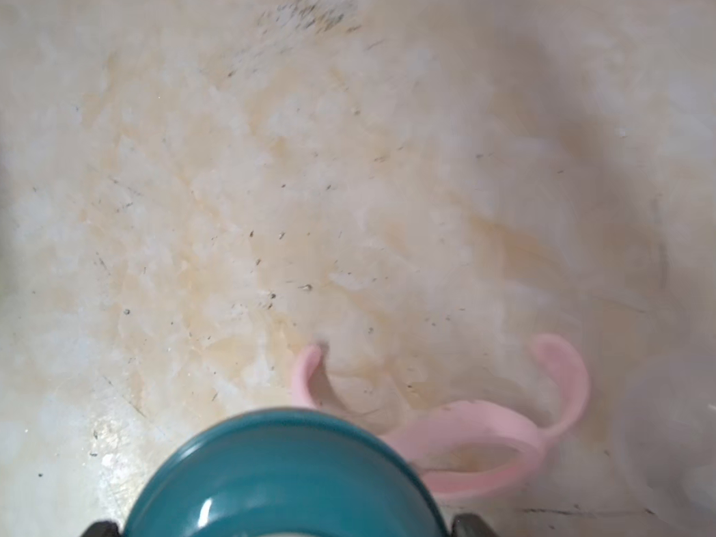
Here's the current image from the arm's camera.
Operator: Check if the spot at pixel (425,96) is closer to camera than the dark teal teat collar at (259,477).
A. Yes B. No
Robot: B. No
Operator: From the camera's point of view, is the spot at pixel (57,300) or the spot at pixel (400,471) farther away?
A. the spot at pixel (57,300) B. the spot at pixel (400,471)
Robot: A. the spot at pixel (57,300)
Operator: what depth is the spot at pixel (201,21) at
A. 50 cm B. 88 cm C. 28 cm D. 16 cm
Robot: C. 28 cm
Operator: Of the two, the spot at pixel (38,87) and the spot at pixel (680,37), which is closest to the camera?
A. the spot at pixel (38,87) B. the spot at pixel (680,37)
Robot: A. the spot at pixel (38,87)
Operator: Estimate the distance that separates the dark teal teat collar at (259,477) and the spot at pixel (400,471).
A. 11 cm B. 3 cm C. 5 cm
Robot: B. 3 cm
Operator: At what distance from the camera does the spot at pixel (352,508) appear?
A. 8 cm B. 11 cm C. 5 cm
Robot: A. 8 cm
